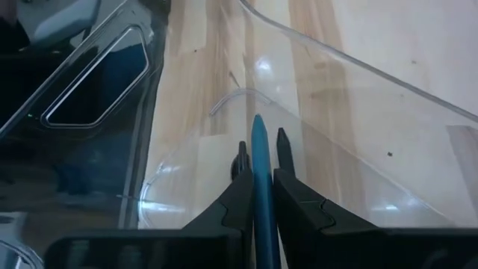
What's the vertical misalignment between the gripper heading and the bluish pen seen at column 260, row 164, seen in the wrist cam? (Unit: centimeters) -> 0.8 up
